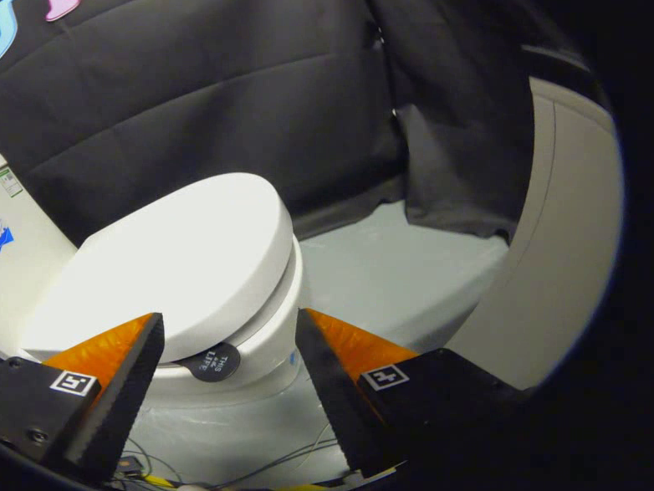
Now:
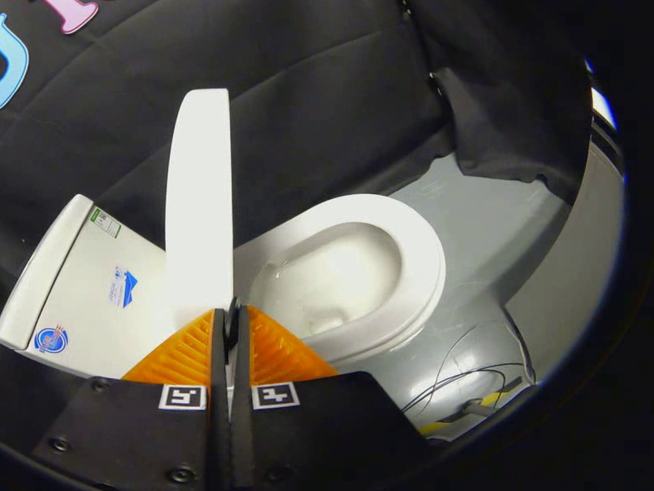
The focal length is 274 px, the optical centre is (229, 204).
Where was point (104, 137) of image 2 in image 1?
[46, 117]
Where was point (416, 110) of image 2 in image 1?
[368, 147]
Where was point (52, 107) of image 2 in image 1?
[17, 82]
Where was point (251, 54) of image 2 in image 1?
[193, 62]
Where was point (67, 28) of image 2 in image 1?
[50, 16]
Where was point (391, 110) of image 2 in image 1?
[335, 141]
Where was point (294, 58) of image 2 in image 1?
[236, 71]
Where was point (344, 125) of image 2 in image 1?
[275, 147]
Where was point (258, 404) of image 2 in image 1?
on the gripper
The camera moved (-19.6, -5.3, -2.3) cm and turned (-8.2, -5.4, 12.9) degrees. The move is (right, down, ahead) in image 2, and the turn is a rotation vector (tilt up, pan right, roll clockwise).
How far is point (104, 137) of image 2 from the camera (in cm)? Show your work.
Match in image 1: (46, 117)
Lens distortion: too large to triangulate
Estimated depth: about 66.8 cm
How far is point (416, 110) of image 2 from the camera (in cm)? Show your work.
Match in image 1: (368, 147)
Lens distortion: too large to triangulate
Estimated depth: about 72.1 cm
